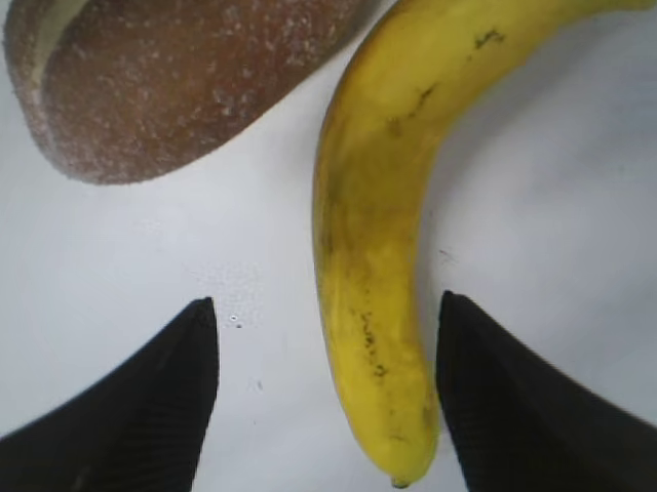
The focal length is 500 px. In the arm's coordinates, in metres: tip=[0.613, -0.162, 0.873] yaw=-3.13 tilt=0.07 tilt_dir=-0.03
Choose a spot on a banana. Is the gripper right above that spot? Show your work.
Banana: at (376, 205)
Where the gripper would land: (332, 261)
Gap right in the picture ≈ 0.012 m
Gap up in the picture ≈ 0.018 m
Picture right, in the arm's axes = (cos(yaw), sin(yaw)) = (cos(-3.13), sin(-3.13)) = (-1.000, -0.012)
Picture up, in the arm's axes = (-sin(yaw), cos(yaw)) = (0.012, -1.000)
Move = gap right · picture right + gap up · picture up = 0.012 · (-1.000, -0.012) + 0.018 · (0.012, -1.000) = (-0.012, -0.018) m
Target = tip + move = (0.613, -0.162) + (-0.012, -0.018) = (0.601, -0.180) m
Distance to move = √((-0.012)² + (-0.018)²) = 0.022 m
Lined up (within 0.02 m)? 0.022 ≥ 0.02, so no
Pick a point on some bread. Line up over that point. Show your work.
Bread: at (184, 72)
Where the gripper would land: (332, 261)
Gap right in the picture ≈ -0.033 m
Gap up in the picture ≈ 0.057 m
Picture right, in the arm's axes = (cos(yaw), sin(yaw)) = (cos(-3.13), sin(-3.13)) = (-1.000, -0.012)
Picture up, in the arm's axes = (-sin(yaw), cos(yaw)) = (0.012, -1.000)
Move = gap right · picture right + gap up · picture up = -0.033 · (-1.000, -0.012) + 0.057 · (0.012, -1.000) = (0.034, -0.057) m
Target = tip + move = (0.613, -0.162) + (0.034, -0.057) = (0.647, -0.219) m
Distance to move = √(0.034² + (-0.057)²) = 0.066 m
Lined up before the move (within 0.02 m)? 0.066 ≥ 0.02, so no
